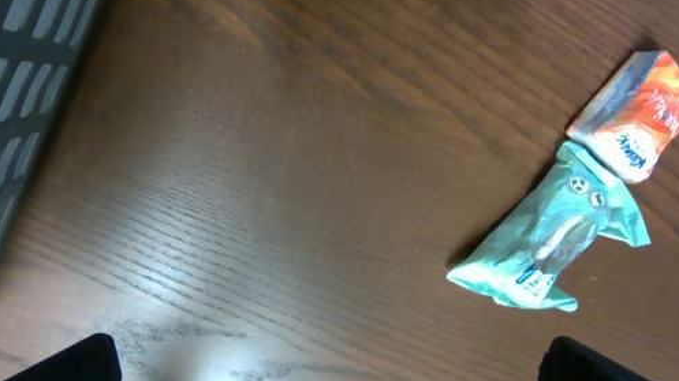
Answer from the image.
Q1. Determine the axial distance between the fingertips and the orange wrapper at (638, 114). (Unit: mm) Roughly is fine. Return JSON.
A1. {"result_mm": 205}

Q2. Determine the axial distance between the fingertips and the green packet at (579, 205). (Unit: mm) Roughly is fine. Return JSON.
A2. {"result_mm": 184}

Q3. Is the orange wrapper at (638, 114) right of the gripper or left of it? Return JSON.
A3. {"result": "right"}

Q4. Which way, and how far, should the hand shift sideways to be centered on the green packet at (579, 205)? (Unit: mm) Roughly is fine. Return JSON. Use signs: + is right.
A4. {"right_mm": 163}

